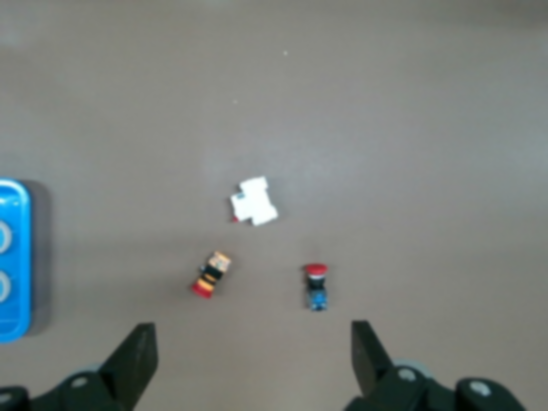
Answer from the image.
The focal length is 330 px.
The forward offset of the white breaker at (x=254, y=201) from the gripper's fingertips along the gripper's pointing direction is 40.6 cm.
